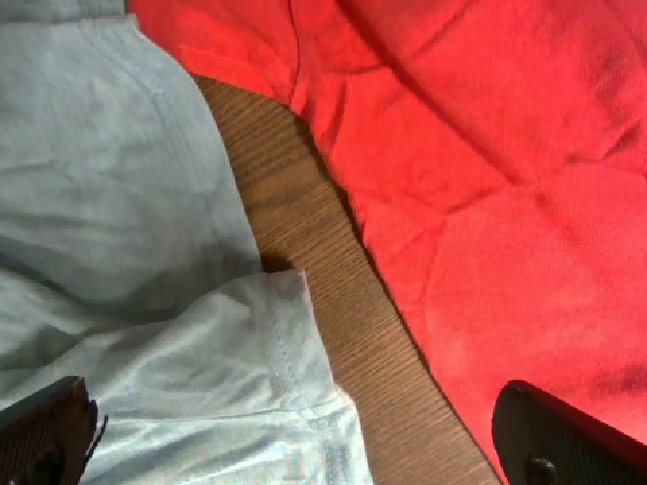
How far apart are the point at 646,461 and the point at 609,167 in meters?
0.150

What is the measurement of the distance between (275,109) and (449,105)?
0.071 metres

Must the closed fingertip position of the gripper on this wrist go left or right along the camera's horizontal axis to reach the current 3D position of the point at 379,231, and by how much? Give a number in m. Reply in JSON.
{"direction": "right", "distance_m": 0.030}

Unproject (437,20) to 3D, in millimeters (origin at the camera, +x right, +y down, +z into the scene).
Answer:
(43, -84, 168)

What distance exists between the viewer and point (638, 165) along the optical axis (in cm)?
18.2

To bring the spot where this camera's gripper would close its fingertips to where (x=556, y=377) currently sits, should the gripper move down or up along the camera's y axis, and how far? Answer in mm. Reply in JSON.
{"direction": "down", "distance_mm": 23}

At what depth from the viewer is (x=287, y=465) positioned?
19.7 centimetres

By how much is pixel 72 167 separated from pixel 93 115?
0.025 m

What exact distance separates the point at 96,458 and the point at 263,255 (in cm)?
12.1

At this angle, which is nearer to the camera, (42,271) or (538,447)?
(538,447)

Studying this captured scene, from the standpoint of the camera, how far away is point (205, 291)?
0.622ft

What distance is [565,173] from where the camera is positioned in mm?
183

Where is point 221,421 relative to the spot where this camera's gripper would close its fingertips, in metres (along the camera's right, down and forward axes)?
(-0.039, 0.045, 0.098)

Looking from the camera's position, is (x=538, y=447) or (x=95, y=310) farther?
(x=95, y=310)

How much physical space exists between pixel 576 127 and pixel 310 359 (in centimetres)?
14.4

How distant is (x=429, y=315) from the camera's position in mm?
190

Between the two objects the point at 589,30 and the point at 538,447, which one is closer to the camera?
the point at 538,447

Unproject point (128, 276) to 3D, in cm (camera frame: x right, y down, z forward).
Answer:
(-8.6, 1.5, 18.8)

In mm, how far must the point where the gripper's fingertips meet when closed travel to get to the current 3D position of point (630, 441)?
59

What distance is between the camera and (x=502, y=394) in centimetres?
9.8

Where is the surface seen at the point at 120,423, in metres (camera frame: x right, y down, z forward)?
(-0.092, 0.082, 0.191)

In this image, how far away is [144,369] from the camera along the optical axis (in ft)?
0.622

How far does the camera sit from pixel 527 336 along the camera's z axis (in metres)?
0.192

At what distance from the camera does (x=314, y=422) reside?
0.641 feet

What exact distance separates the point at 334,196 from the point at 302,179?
15 millimetres
